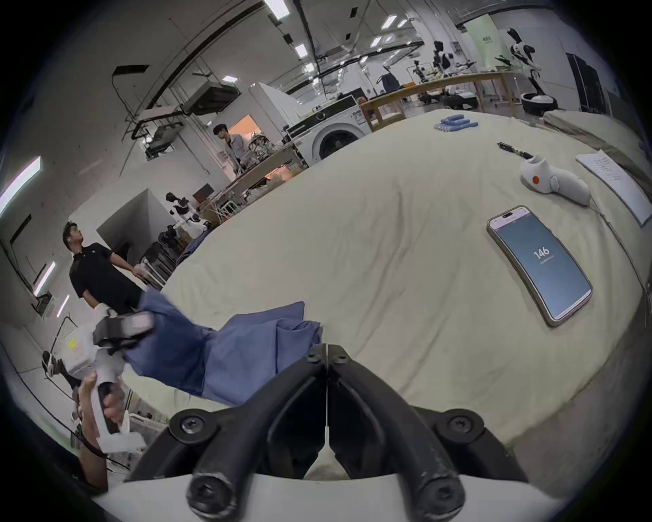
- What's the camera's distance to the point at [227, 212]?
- 4.4 m from the camera.
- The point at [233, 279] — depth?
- The point at [233, 279] sits about 0.5 m away.
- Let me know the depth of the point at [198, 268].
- Around 0.8 m.
